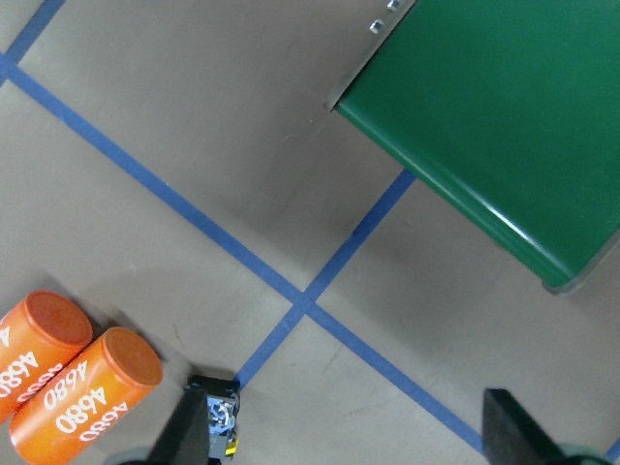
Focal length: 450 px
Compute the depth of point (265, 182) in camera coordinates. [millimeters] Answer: About 289mm.
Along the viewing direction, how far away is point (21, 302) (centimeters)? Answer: Point (21, 302) sits about 25.6cm away.
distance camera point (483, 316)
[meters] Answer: 0.301m, roughly.
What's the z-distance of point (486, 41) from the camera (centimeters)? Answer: About 21.4cm.
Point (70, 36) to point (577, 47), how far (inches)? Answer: Estimated: 11.3in.
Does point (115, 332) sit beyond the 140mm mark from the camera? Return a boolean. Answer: True
